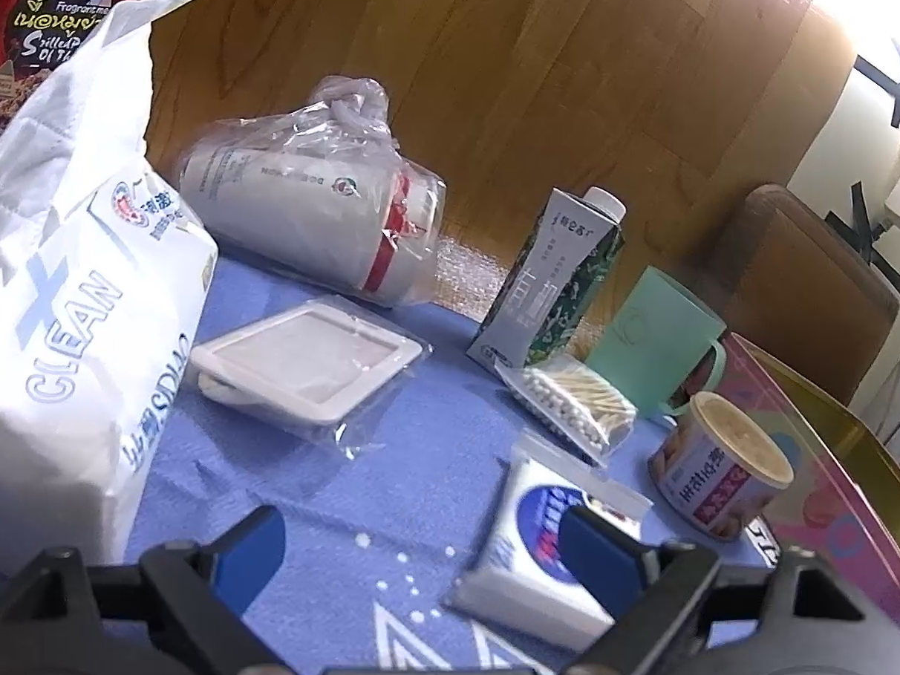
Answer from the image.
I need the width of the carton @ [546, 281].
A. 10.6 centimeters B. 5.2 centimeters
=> B. 5.2 centimeters
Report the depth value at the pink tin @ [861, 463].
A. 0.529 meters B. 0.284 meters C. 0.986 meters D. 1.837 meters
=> A. 0.529 meters
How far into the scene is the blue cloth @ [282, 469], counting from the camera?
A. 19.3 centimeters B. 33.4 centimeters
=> A. 19.3 centimeters
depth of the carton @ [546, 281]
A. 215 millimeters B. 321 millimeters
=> B. 321 millimeters
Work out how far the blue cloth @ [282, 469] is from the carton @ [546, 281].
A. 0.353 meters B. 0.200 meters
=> B. 0.200 meters
